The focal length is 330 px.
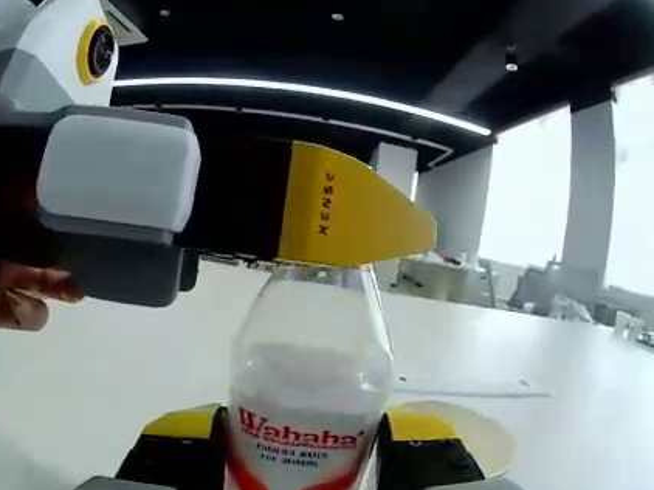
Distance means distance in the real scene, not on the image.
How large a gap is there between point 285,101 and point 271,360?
16.223ft

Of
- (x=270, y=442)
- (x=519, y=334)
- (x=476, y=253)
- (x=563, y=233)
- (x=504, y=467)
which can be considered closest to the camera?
(x=270, y=442)

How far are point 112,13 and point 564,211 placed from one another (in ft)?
14.875

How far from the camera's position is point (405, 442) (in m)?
0.079

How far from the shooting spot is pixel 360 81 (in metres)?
3.460

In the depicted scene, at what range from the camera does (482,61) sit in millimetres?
2661

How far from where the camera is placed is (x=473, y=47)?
8.127ft

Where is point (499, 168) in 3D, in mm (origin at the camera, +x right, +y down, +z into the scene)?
(2394, -1077, 3987)

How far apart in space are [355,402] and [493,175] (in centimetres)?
478.9

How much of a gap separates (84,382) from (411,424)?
0.905ft

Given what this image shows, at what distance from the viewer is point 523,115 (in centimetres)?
341.3

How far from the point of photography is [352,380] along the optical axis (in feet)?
0.260

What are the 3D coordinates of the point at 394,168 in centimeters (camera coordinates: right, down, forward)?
(120.2, -135.8, 560.5)

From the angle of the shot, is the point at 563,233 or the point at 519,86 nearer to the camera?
the point at 563,233

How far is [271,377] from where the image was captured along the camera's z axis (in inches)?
3.08

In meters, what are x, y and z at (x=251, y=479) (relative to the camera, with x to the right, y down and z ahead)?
(-0.021, 0.071, 0.079)

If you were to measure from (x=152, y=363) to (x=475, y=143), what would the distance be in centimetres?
537.8

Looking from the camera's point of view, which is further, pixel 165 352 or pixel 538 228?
pixel 538 228

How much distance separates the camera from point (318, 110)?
4.764 metres

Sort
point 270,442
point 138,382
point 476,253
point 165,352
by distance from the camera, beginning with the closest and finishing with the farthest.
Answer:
point 270,442, point 138,382, point 165,352, point 476,253

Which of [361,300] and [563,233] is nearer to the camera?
[361,300]

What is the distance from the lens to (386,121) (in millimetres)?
4847

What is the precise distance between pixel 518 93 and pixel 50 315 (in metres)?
4.254
